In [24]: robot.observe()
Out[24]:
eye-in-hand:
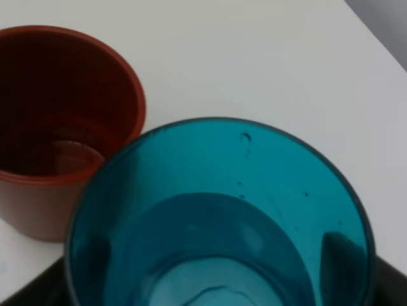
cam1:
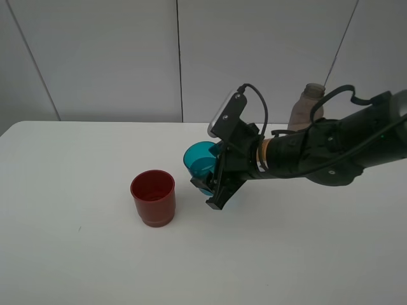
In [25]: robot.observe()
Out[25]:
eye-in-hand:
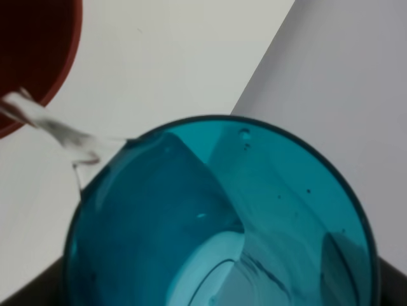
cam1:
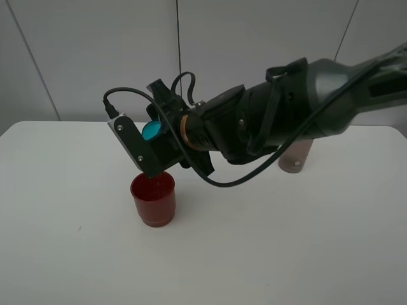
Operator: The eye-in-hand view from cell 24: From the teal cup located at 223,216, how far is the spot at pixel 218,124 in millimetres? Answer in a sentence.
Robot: The distance of the teal cup located at 223,216 from the spot at pixel 218,124 is about 45 mm.
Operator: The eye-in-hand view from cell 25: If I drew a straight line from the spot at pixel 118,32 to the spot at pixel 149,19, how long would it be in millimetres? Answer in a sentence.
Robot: The distance of the spot at pixel 118,32 from the spot at pixel 149,19 is about 27 mm.
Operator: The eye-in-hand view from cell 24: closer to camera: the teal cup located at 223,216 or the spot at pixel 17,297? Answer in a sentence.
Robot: Between the teal cup located at 223,216 and the spot at pixel 17,297, the one closer to the camera is the spot at pixel 17,297.
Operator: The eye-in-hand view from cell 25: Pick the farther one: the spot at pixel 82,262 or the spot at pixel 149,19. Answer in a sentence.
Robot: Depth comparison of the spot at pixel 82,262 and the spot at pixel 149,19: the farther is the spot at pixel 149,19.
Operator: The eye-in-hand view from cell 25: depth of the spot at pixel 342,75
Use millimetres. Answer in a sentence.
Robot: The spot at pixel 342,75 lies at roughly 441 mm from the camera.
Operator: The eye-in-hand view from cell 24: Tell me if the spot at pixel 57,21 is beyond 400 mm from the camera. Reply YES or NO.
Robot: NO
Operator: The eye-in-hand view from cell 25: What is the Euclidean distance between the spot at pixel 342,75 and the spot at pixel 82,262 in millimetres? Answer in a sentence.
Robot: The distance from the spot at pixel 342,75 to the spot at pixel 82,262 is 407 mm.
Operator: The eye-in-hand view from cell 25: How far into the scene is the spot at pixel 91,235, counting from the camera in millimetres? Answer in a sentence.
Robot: From the lens, the spot at pixel 91,235 is about 109 mm away.
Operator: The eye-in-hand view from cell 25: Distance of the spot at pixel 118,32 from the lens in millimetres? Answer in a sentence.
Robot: The spot at pixel 118,32 appears at a camera distance of 266 mm.
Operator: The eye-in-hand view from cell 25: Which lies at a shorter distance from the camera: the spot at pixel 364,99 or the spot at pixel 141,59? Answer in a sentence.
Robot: Between the spot at pixel 364,99 and the spot at pixel 141,59, the one closer to the camera is the spot at pixel 141,59.
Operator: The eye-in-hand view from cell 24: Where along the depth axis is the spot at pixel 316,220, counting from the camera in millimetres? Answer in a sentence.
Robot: The depth of the spot at pixel 316,220 is 116 mm.
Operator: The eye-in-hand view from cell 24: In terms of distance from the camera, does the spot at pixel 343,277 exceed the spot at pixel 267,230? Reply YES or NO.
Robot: NO
